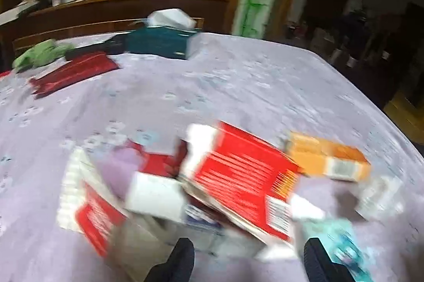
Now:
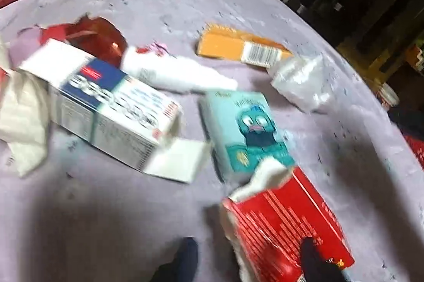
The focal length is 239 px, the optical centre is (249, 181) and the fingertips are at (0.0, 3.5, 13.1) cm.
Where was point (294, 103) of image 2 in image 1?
[374, 220]
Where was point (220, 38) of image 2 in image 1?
[304, 155]
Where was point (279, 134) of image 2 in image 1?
[364, 261]
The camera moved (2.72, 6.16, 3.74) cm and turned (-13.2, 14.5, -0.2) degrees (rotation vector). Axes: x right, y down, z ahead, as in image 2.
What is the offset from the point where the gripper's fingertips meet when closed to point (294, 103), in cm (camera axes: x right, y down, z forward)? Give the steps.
Match in image 1: (374, 220)
Lens distortion: too large to triangulate
Estimated depth ≈ 22.8 cm
Right of the camera ≈ 4.5 cm
Down from the camera ≈ -7.9 cm
From the fingertips = (right, down, depth) - fingertips = (4.5, -7.9, 22.8) - (0.0, 3.5, 13.1) = (4.5, -11.4, 9.7) cm
Would closing now pinch that exact spot? no
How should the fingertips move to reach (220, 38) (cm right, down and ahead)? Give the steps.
Match in image 1: (304, 155)
Lens distortion: too large to triangulate
Estimated depth ≈ 21.6 cm
Right of the camera ≈ -3.1 cm
Down from the camera ≈ -15.0 cm
From the fingertips = (right, down, depth) - fingertips = (-3.1, -15.0, 21.6) - (0.0, 3.5, 13.1) = (-3.1, -18.5, 8.5) cm
Would closing now pinch that exact spot? no
